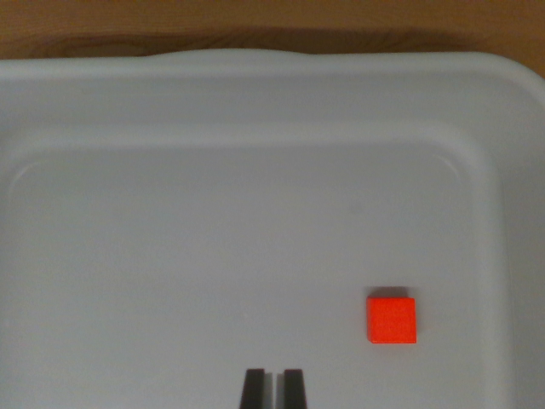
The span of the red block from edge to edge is 4.8 cm.
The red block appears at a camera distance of 51.7 cm.
